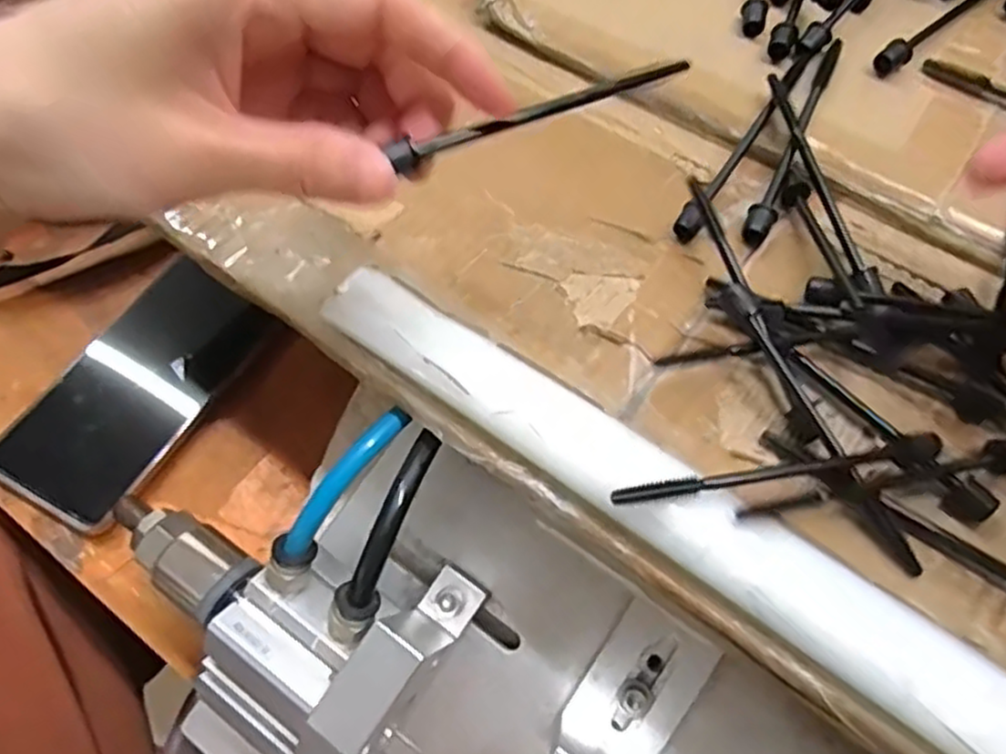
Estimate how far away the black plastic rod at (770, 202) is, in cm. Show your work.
Opposite edges: (842, 42), (744, 243)
Real size ≈ 8.8 cm
Size in pixels = √((842 - 744)² + (243 - 42)²) = 224 px
Focal length ≈ 730 px
Distance = focal length · real size / size in pixels = 730 · 8.8 / 224 = 28.7 cm
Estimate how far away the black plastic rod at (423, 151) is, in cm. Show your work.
Opposite edges: (394, 170), (688, 61)
Real size ≈ 8.8 cm
Size in pixels = √((688 - 394)² + (170 - 61)²) = 314 px
Distance = focal length · real size / size in pixels = 730 · 8.8 / 314 = 20.5 cm
